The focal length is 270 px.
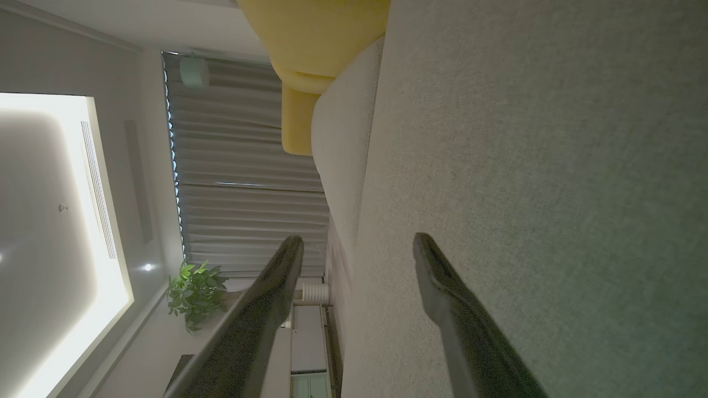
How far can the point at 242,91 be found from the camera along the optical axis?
131.98 inches

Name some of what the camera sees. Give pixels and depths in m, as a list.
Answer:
- leafy plant (197, 292): 3.206 m

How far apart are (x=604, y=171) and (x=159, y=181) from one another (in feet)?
14.390

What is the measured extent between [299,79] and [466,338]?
1.842 meters

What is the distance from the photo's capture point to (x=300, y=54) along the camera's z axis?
972 millimetres

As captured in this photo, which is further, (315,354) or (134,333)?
(134,333)

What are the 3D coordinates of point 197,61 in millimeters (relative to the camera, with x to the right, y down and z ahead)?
(-1581, -1606, 2682)

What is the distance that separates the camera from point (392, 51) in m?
0.318

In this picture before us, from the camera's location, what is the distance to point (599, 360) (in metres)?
0.096

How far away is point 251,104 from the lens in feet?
11.219

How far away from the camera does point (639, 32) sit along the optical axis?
0.270ft

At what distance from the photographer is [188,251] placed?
13.061 ft

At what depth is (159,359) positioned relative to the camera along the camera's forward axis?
277.3 cm

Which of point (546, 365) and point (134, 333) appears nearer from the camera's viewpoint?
point (546, 365)

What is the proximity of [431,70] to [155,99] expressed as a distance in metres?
4.108

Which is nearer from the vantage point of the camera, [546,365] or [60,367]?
[546,365]

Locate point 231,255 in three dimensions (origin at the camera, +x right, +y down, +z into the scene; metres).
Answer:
(-1.861, 0.517, 4.112)

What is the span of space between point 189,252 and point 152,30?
2.861 m
